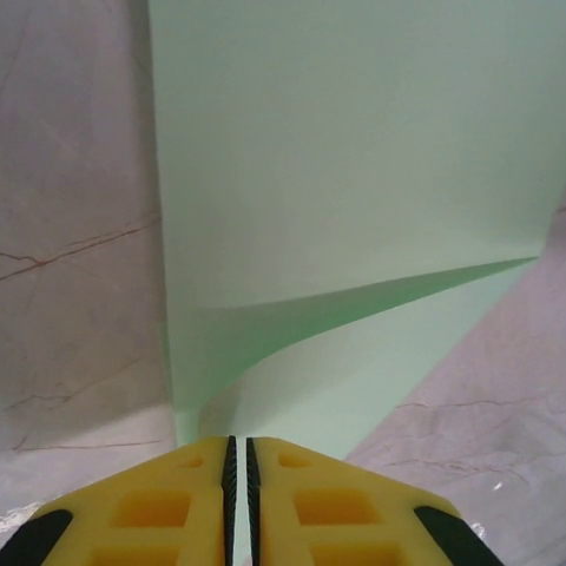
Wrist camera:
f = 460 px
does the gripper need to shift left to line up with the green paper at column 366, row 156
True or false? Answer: false
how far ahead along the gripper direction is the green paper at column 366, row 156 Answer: 1.4 in
